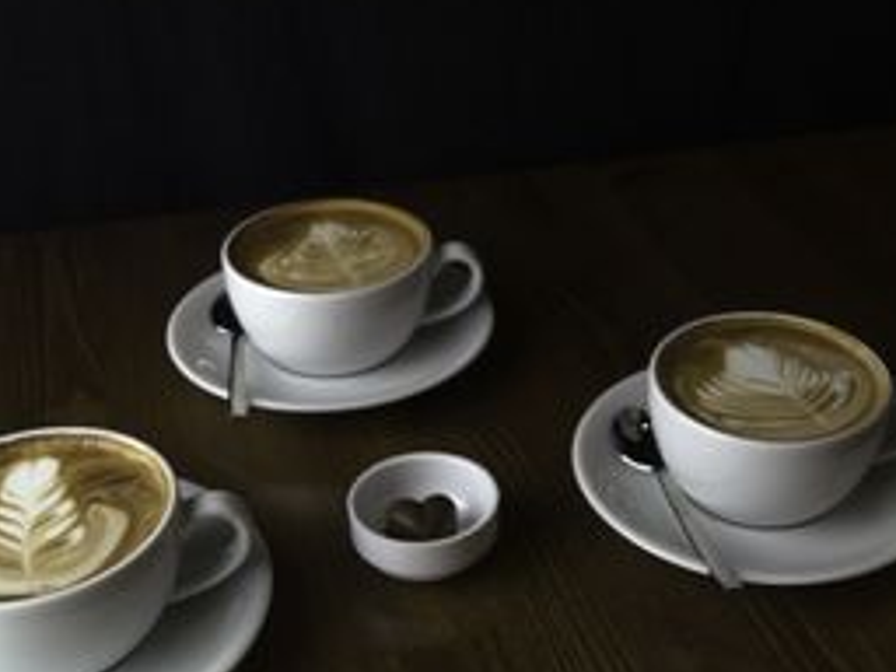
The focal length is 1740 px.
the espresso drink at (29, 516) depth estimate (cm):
60.3
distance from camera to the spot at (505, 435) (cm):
72.6
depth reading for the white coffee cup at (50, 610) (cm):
55.0
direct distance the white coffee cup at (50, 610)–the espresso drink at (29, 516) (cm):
6.2
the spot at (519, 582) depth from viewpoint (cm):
64.5
